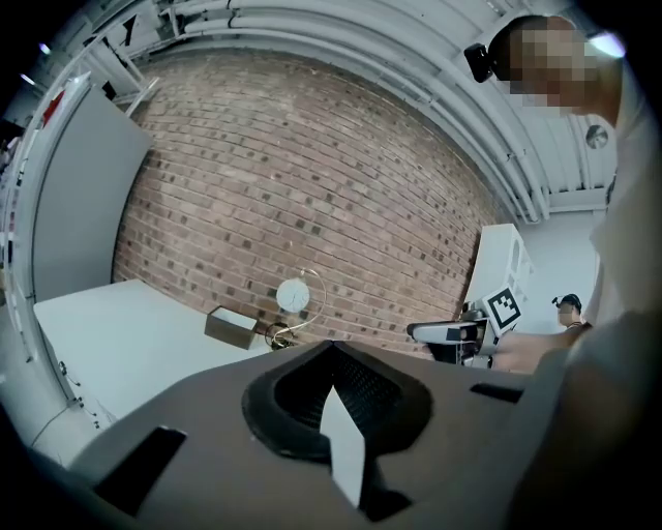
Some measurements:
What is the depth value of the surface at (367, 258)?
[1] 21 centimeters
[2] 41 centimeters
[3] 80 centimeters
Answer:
3
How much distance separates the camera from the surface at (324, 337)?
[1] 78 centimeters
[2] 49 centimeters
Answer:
1
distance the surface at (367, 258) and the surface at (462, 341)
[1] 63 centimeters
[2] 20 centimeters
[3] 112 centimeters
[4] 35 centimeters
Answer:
1
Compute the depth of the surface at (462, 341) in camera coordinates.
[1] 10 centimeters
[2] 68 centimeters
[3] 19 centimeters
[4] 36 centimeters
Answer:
3
